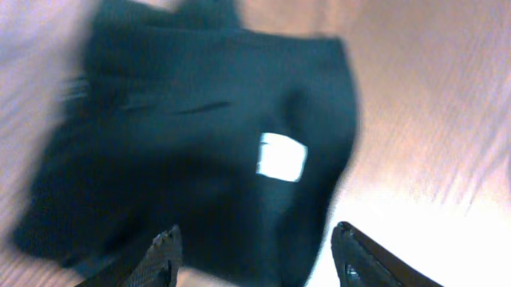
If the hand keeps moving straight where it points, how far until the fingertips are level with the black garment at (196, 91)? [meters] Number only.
0.152

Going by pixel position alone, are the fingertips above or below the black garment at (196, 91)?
below

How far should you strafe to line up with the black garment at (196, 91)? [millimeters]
53 to the left

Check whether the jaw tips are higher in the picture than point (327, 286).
yes

